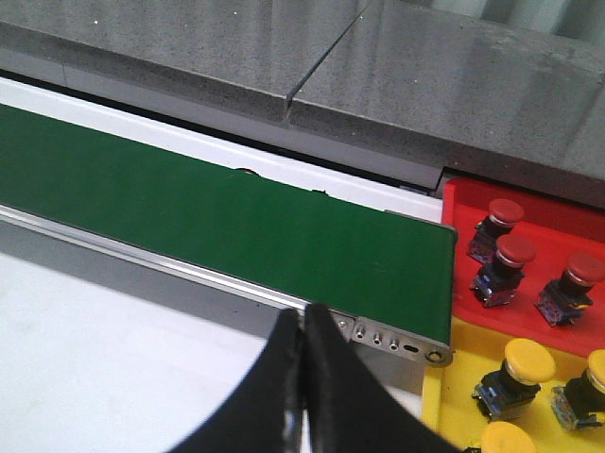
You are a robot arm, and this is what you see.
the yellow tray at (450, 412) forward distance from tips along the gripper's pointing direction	22cm
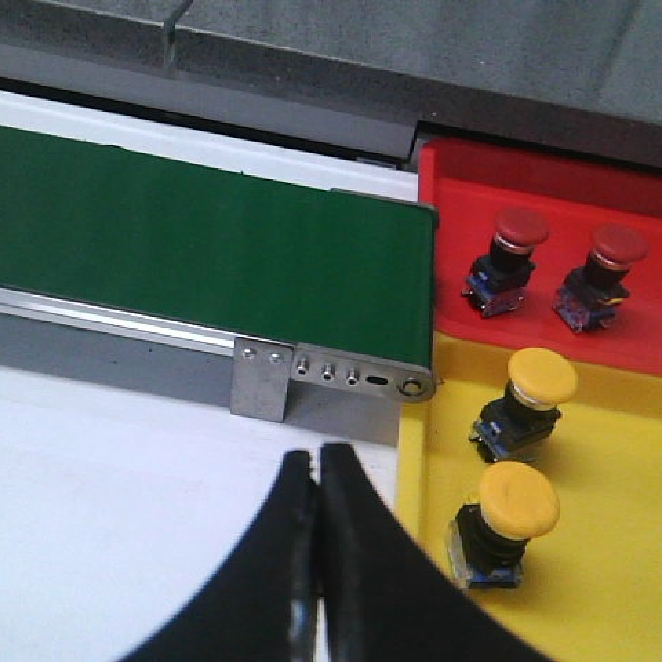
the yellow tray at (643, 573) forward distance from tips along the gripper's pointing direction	21cm
